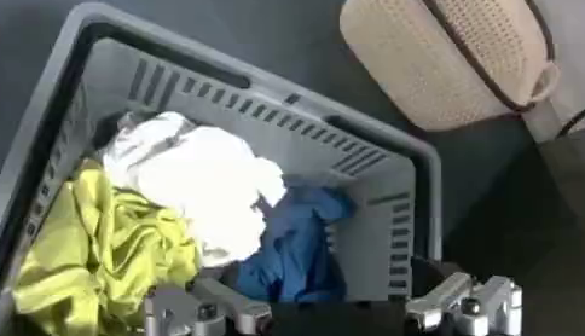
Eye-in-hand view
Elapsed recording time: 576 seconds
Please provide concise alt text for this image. A robotic gripper is positioned over a basket holding several crumpled fabric items, with another basket nearby.
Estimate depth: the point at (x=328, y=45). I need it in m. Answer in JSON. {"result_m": 0.78}
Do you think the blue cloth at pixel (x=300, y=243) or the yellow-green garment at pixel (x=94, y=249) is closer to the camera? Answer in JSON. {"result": "yellow-green garment"}
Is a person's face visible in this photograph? No, none is visible.
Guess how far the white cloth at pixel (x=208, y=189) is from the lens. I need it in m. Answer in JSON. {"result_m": 0.45}
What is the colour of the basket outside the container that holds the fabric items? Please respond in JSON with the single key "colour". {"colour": "beige"}
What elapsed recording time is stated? The stated elapsed recording time is 576 seconds.
